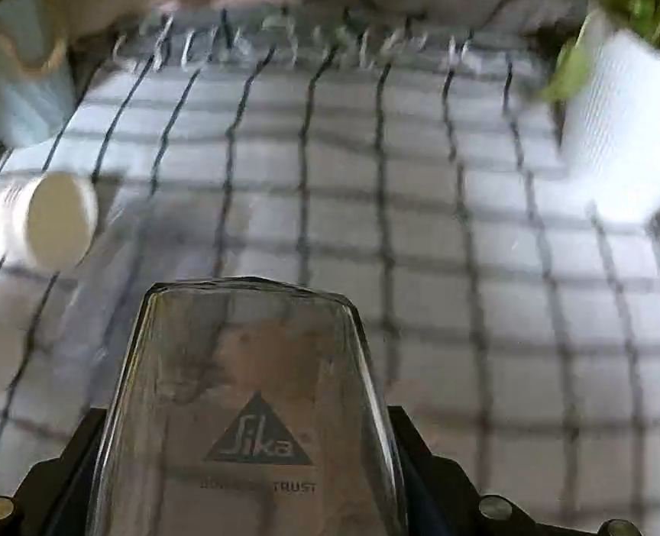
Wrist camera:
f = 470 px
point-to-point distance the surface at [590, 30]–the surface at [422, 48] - 8 inches
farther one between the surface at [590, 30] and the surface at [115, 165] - the surface at [115, 165]
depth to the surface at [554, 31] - 16 inches
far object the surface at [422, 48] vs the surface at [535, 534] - the surface at [422, 48]
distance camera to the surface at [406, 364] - 11 inches
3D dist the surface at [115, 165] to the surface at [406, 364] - 11 inches
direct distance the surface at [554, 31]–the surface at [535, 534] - 19 inches
